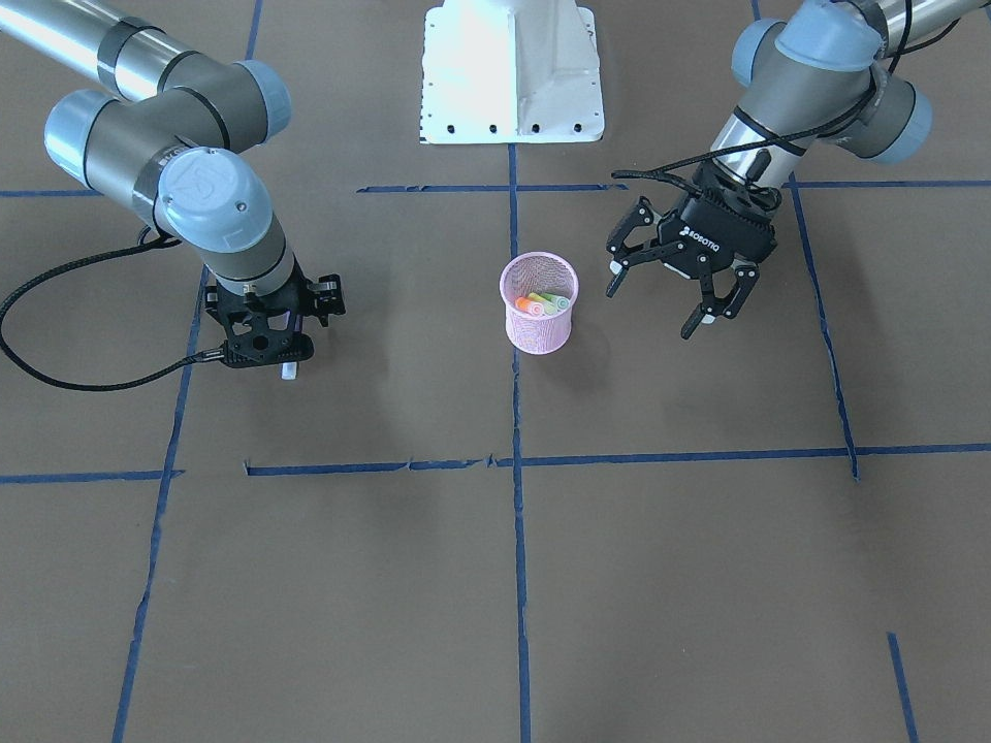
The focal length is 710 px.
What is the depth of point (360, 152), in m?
1.013
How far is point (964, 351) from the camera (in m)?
0.920
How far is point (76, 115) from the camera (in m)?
0.581
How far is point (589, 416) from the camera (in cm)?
85.9
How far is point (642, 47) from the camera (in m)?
1.118
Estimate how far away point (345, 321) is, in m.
0.892
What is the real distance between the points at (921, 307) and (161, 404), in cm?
96.6
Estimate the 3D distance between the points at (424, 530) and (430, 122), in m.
0.582
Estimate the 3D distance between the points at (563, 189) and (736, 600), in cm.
58.7
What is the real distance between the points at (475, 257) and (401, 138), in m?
0.229
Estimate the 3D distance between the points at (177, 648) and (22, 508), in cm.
24.6
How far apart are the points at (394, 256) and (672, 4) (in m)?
0.630
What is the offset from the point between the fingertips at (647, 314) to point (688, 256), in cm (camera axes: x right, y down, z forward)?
3.4, -5.3, -4.9
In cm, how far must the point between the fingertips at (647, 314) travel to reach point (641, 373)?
14.5
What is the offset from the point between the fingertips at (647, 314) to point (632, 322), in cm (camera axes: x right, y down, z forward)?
-0.1, -0.4, 16.5
